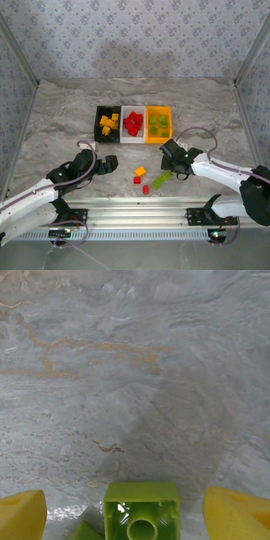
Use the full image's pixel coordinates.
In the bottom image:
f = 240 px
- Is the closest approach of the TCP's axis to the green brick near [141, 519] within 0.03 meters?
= yes
